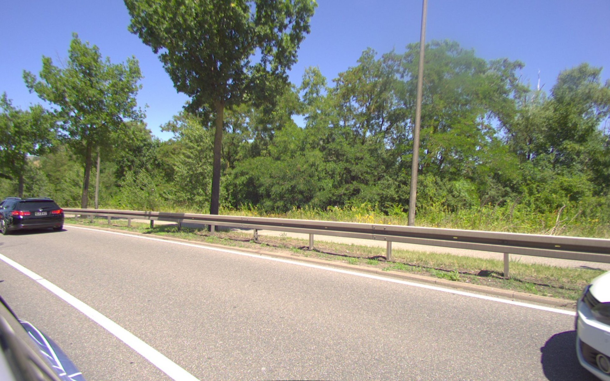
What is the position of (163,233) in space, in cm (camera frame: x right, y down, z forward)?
(-465, 146, 1077)

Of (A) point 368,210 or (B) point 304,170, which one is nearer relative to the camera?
(A) point 368,210

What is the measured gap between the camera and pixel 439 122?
18365mm

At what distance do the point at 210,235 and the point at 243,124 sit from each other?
889 inches

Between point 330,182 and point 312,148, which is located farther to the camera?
point 312,148

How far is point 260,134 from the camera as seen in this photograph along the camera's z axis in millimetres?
30027

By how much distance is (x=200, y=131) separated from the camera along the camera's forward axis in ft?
78.9

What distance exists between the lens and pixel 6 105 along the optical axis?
2440 centimetres

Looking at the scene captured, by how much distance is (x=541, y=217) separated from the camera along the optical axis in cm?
1132

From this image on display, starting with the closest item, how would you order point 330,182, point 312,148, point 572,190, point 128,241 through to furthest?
point 128,241, point 572,190, point 330,182, point 312,148

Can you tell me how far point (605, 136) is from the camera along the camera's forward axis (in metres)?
20.6

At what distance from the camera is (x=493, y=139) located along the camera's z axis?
62.5 ft

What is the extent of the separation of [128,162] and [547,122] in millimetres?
44213

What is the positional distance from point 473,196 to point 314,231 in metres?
13.4

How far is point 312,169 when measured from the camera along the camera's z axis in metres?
19.7

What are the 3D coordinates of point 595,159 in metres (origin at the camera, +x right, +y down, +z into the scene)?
(16.53, -1.63, 17.74)

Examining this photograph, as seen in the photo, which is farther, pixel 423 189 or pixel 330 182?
pixel 330 182

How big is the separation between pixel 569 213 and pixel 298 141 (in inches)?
618

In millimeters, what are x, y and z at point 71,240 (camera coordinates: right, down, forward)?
(-7462, 1627, 10315)

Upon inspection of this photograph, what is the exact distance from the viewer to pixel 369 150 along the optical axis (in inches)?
856

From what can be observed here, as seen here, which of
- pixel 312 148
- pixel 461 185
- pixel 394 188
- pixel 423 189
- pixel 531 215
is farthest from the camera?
pixel 312 148

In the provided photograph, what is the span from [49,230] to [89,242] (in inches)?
137

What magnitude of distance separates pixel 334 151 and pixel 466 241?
17.0 m
